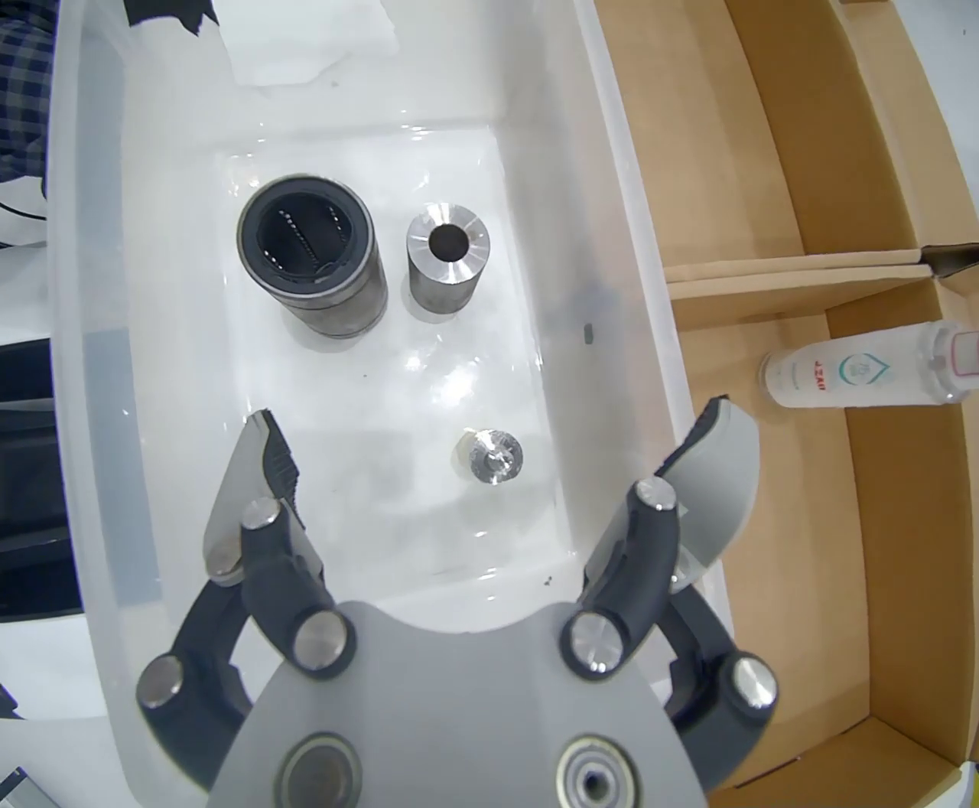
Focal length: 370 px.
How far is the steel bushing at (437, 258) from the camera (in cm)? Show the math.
Real size ≈ 3.6 cm
Endpoints: (408, 261), (489, 254)
Size in the image = √((489 − 408)² + (261 − 254)²) = 81 px
Depth = focal length × real size / size in the image = 370 × 3.6 / 81 = 16.4 cm
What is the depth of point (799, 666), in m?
0.230
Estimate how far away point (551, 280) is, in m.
0.201
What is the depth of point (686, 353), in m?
0.233
